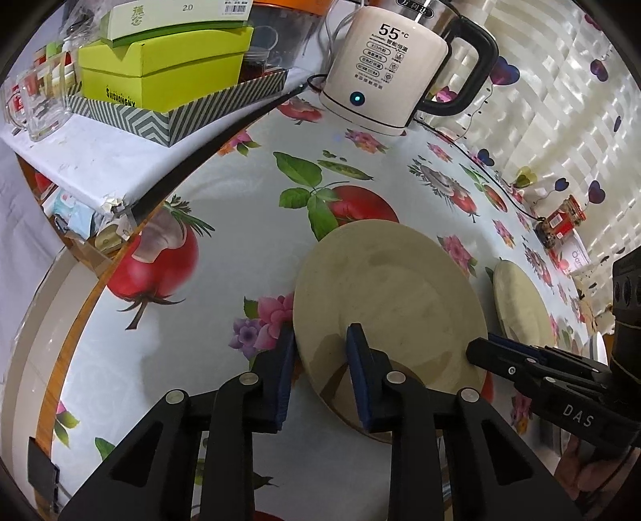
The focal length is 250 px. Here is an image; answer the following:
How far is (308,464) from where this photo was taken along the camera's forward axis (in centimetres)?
9.8

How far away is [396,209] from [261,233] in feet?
0.421

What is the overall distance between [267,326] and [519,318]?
0.255 metres

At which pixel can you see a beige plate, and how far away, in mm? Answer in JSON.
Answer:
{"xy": [389, 297], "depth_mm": 159}

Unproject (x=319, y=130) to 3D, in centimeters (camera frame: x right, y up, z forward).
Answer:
(0.1, 15.8, 25.0)

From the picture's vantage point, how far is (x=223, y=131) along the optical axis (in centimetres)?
22.7

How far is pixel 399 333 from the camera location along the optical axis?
0.149m

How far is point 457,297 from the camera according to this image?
6.73 inches

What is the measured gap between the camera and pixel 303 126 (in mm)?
245

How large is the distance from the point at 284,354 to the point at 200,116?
22.9cm

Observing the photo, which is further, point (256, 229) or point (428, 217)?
point (428, 217)

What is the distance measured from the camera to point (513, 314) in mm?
194

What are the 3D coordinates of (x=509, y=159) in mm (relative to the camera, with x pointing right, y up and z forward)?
(440, 252, 398)

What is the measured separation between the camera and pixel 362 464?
10.4 centimetres

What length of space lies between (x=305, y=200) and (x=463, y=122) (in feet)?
1.465

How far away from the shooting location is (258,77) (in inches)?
10.11

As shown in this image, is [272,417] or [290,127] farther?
[290,127]

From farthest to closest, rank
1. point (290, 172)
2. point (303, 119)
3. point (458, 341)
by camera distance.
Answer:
point (303, 119) > point (290, 172) > point (458, 341)

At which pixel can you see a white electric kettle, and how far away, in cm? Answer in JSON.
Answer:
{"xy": [381, 68], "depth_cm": 22.3}

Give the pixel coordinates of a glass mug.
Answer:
(28, 108)
